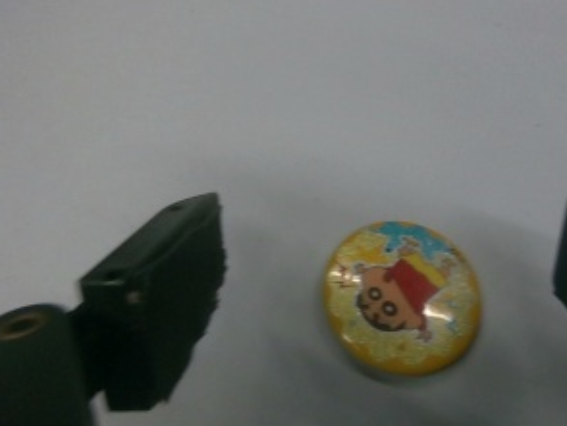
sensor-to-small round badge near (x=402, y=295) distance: 0.118 meters.
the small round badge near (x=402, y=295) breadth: 0.044 meters.
